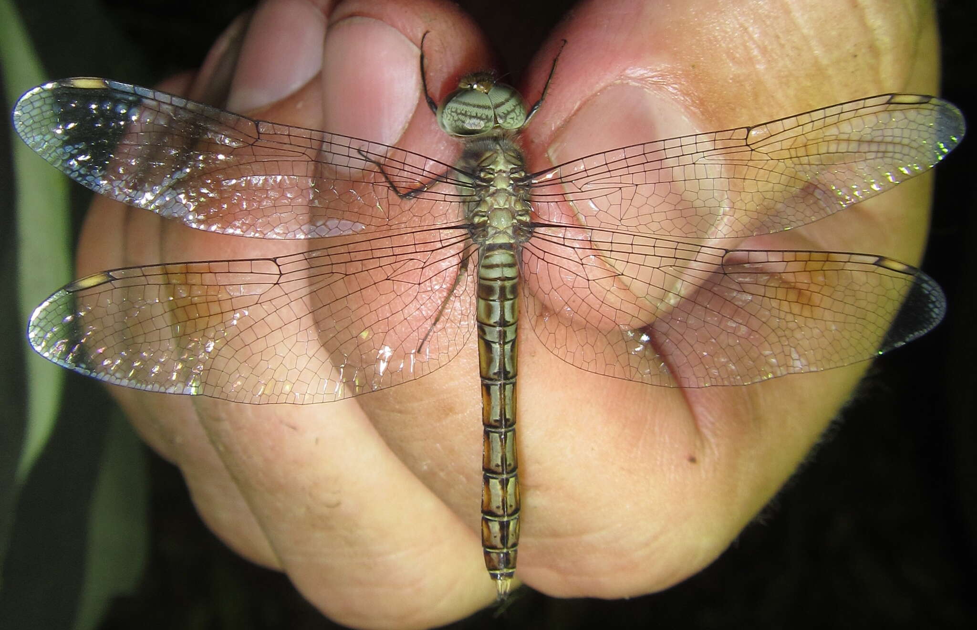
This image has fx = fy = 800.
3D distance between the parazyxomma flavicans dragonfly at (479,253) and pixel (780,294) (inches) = 1
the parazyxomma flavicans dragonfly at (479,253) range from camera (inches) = 3
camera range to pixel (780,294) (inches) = 3
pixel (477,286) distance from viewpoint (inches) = 3
